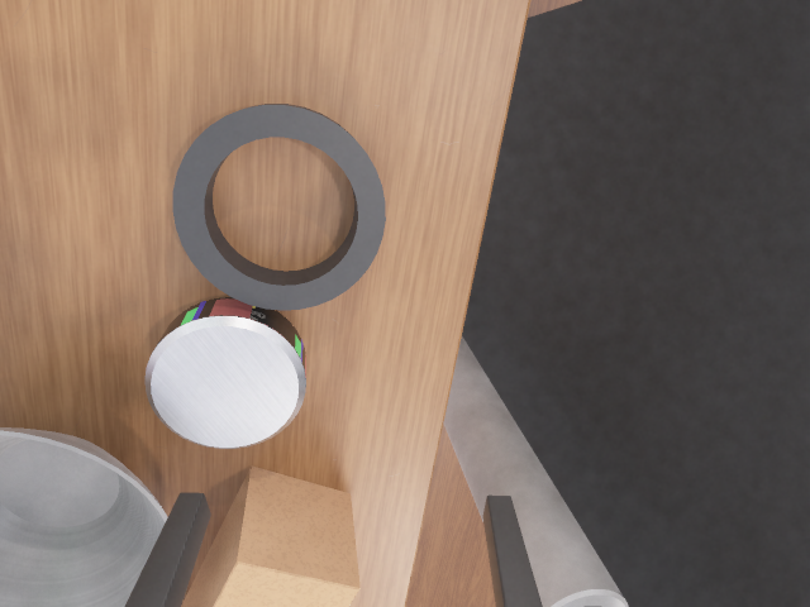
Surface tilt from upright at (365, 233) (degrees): 90 degrees
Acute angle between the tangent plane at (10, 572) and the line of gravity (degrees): 39 degrees
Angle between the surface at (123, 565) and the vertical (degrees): 39 degrees
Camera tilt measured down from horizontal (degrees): 65 degrees
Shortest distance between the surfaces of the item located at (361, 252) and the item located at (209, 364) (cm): 0.5 cm
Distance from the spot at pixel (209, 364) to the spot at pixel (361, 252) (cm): 10.1 cm
